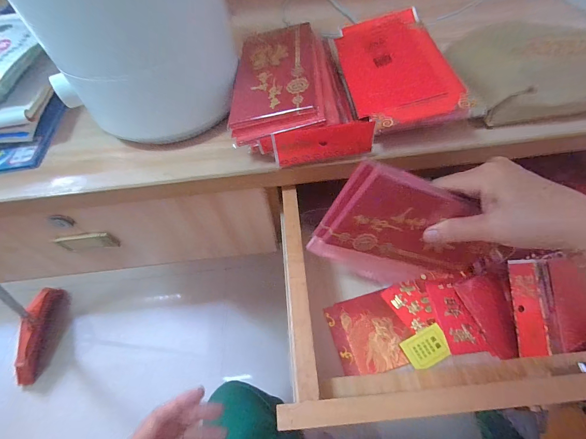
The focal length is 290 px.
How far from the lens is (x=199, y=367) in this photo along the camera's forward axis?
50.44 inches

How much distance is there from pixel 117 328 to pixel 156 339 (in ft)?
0.531

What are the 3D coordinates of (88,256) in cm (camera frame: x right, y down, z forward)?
(-29.5, 5.3, 41.9)

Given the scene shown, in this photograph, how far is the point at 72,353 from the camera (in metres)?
1.093

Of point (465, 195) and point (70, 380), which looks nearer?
point (465, 195)

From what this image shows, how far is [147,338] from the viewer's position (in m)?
1.251

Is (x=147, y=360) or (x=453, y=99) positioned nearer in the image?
(x=453, y=99)

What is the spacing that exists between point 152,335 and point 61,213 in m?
1.093

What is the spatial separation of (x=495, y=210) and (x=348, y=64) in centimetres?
23.5

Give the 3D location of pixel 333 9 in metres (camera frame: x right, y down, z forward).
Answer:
(0.073, -0.383, 0.529)

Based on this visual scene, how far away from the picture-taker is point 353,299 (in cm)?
37.7

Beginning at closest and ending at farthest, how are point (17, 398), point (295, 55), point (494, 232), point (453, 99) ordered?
point (494, 232)
point (453, 99)
point (295, 55)
point (17, 398)

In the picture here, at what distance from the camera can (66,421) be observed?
3.435 feet

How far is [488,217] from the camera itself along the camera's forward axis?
232mm

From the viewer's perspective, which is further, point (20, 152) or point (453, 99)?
point (20, 152)

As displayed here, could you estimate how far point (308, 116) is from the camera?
0.280 m

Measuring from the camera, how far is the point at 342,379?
0.263 meters

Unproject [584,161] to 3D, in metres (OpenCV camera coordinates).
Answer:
(0.414, -0.082, 0.414)

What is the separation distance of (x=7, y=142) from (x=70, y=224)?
4.62 inches

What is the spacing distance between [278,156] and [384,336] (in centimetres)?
24.6

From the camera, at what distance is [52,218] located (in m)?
0.357

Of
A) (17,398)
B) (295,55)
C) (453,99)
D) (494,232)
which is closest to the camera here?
(494,232)

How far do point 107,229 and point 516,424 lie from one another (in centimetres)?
90.7
